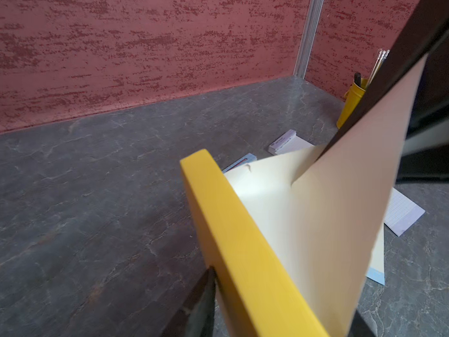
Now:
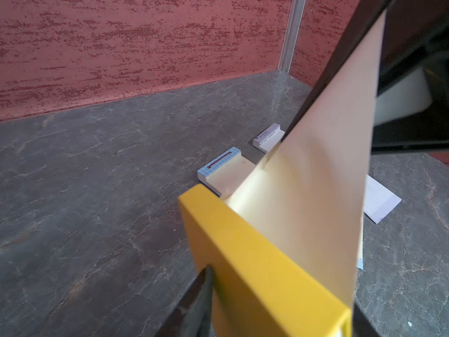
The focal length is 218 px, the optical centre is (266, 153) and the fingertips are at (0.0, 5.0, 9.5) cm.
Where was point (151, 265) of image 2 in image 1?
[168, 271]
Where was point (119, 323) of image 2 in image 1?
[136, 330]
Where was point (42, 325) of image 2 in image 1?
[63, 328]
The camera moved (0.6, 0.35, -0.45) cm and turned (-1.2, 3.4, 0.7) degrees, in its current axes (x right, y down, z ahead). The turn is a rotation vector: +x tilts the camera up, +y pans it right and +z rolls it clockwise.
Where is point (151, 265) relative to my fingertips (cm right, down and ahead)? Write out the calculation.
Match in image 1: (168, 271)
Lens distortion: small
Corrected for the turn = (168, 271) rotated by (1.2, -3.4, -0.7) degrees = (155, 270)
Disparity in y = 270 - 265 = 5 px, too small to triangulate
Depth: about 25.9 cm
Right of the camera: about -13.6 cm
Down from the camera: about 12.4 cm
From the fingertips = (right, down, depth) - fingertips = (-13.6, 12.4, 25.9) - (0.0, 5.0, 9.5) = (-13.6, 7.4, 16.4) cm
If I closed now, would that point be between the fingertips? no
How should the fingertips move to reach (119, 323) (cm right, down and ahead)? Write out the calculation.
Match in image 1: (136, 330)
Lens distortion: small
Corrected for the turn = (136, 330) rotated by (1.2, -3.4, -0.7) degrees = (122, 331)
Disparity in y = 331 - 323 = 8 px, too small to triangulate
Depth: about 21.5 cm
Right of the camera: about -14.5 cm
Down from the camera: about 15.7 cm
From the fingertips = (right, down, depth) - fingertips = (-14.5, 15.7, 21.5) - (0.0, 5.0, 9.5) = (-14.5, 10.7, 12.0) cm
If I closed now, would that point be between the fingertips? no
